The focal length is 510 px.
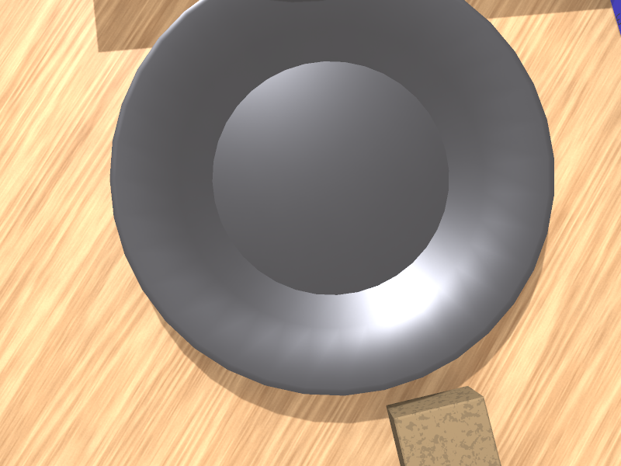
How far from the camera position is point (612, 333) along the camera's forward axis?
0.273 metres

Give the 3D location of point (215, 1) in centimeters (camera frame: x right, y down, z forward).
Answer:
(-4.9, -11.9, 26.4)

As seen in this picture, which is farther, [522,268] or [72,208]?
[72,208]

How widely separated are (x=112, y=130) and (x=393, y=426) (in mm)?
215

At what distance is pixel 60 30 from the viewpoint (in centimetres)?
28.6

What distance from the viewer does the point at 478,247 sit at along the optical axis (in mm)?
264

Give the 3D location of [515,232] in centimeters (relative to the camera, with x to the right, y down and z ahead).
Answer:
(10.3, 0.0, 25.8)

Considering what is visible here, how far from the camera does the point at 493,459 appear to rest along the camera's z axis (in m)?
0.241

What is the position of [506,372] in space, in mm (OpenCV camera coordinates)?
(103, 73, 271)

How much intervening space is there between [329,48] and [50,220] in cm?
17.7

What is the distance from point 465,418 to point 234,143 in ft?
0.592

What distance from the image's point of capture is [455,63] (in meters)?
0.271

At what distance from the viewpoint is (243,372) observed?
0.247 meters

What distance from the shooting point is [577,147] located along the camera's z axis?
0.281 metres

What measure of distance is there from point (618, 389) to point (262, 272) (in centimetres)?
19.6

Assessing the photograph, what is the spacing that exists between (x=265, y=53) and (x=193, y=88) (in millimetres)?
43

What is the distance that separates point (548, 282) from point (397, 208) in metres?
0.090

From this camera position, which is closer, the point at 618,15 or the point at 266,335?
the point at 266,335

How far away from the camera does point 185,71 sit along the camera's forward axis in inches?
10.54

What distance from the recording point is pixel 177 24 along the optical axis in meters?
0.262
